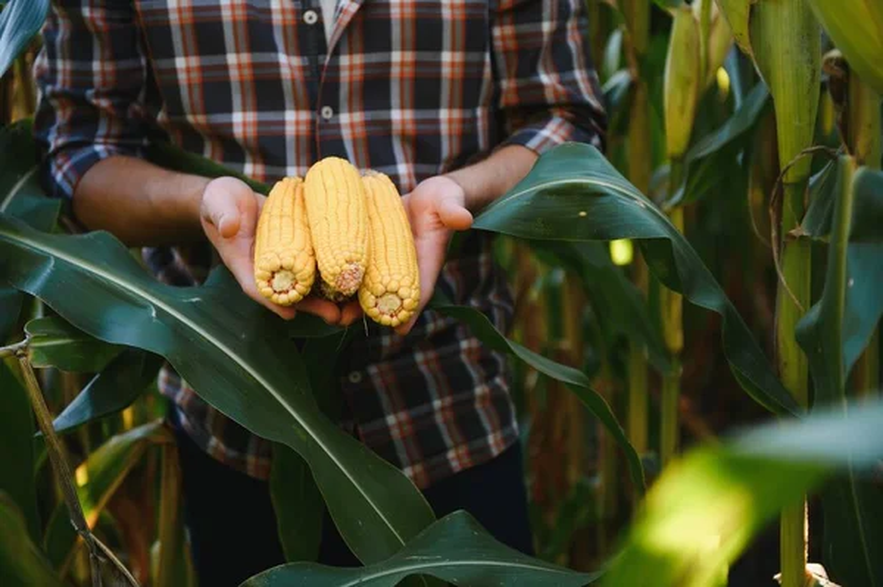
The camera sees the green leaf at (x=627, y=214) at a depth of 1.6 metres.
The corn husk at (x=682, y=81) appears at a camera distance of 2.0 metres.
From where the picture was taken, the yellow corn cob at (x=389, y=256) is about 1.5 metres away.
